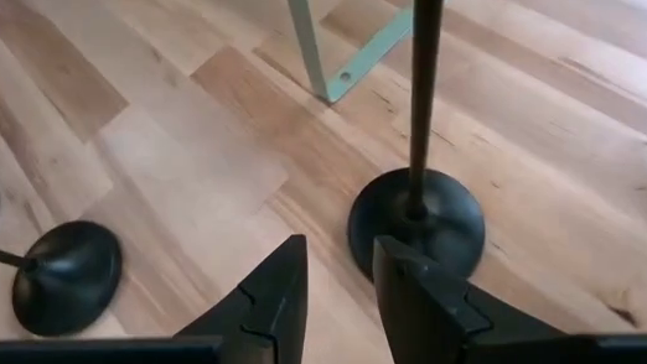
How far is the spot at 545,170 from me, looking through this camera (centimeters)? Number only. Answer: 21.6
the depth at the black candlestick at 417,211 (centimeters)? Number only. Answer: 18.8
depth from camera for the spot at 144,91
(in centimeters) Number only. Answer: 29.3
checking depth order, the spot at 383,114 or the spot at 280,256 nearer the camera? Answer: spot at 280,256
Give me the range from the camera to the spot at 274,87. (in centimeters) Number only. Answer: 27.2
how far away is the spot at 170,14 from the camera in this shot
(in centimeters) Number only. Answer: 32.5
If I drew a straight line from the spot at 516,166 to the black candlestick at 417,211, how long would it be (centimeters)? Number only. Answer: 7.2
